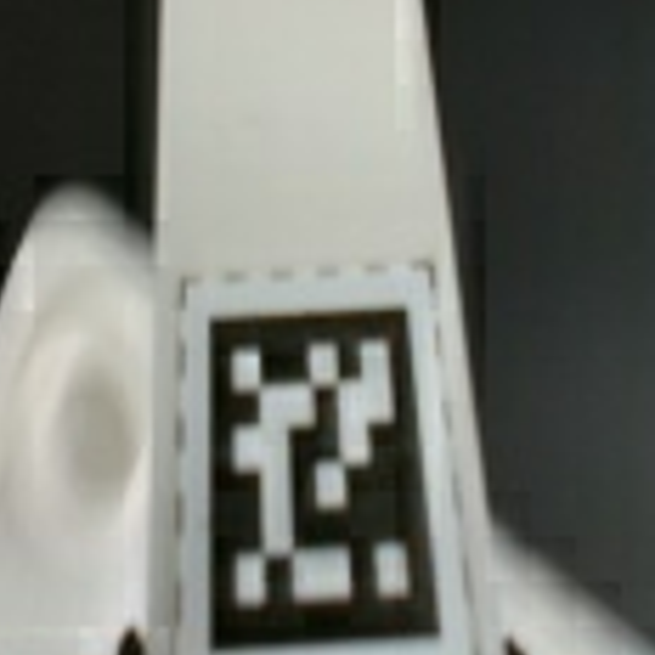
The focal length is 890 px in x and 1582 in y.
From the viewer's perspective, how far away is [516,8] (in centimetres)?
25.6

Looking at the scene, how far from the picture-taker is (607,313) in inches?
9.91

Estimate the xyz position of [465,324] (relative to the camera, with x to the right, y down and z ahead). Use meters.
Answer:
(0.037, -0.001, 0.245)

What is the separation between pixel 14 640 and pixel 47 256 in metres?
0.054

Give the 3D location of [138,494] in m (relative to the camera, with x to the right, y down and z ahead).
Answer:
(-0.048, 0.024, 0.226)

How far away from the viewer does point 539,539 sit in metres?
0.243

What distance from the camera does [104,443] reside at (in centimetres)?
22.5

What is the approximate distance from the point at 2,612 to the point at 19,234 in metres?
0.054

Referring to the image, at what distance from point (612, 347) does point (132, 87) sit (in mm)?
137

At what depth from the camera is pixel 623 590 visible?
24.5cm

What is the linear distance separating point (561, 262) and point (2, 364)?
0.493 feet

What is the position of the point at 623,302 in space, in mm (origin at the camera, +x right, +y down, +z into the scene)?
(82, -4, 253)

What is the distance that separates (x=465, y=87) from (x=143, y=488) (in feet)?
0.354

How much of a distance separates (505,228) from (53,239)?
0.122 metres

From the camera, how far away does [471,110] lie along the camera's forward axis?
9.86 inches

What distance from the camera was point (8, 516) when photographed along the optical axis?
220 mm

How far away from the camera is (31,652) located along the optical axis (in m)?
0.219

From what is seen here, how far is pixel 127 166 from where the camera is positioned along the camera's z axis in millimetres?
234
